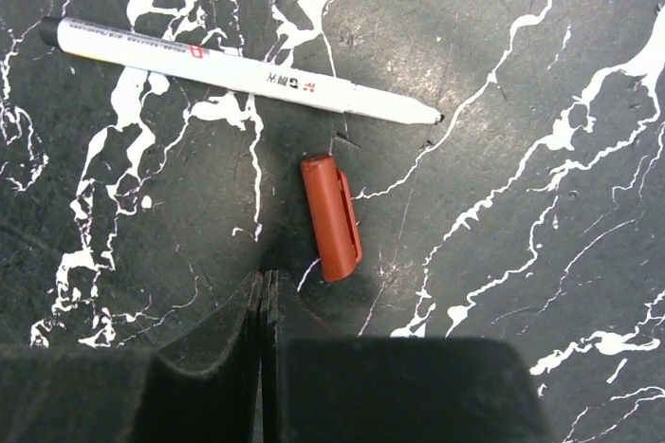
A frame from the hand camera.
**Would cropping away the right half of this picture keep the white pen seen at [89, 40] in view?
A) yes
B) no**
A)

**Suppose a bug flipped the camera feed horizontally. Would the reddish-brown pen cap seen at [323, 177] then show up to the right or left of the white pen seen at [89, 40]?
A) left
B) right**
A)

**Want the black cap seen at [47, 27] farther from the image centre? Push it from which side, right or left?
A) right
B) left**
A)

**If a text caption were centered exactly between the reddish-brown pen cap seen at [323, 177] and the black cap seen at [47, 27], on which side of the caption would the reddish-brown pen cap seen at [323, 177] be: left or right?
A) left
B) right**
B)

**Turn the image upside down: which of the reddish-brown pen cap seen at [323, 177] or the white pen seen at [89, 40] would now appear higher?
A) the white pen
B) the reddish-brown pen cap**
B)

